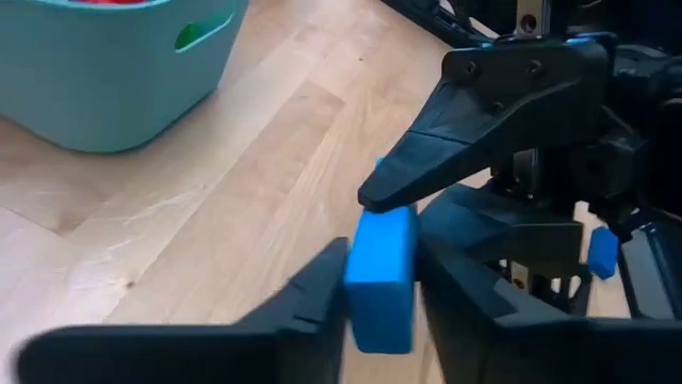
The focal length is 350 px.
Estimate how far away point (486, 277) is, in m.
0.073
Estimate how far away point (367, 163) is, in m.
0.328
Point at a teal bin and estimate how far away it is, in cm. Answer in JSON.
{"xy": [110, 67], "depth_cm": 16.9}
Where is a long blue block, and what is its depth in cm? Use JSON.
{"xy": [379, 266], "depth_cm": 8.2}
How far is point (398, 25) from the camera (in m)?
0.522
